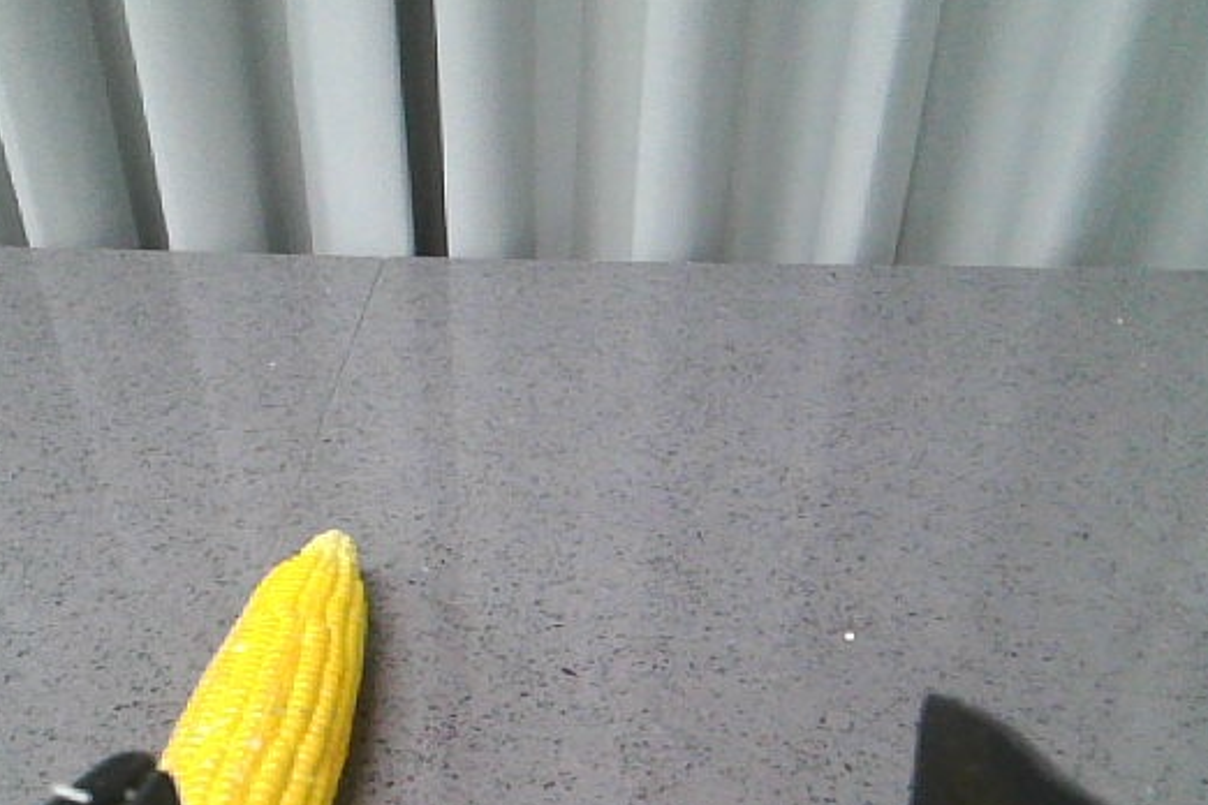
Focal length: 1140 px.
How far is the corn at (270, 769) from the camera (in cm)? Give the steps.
True size ≈ 4.8 cm
Opposite edges: (170, 744), (336, 786)
Apparent size = √((336 − 170)² + (786 − 744)²) = 171 px
Distance from the camera = focal length × true size / apparent size = 1140 × 4.8 / 171 = 32.0 cm
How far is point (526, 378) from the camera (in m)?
0.583
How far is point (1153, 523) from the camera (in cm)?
48.3
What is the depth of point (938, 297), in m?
0.657
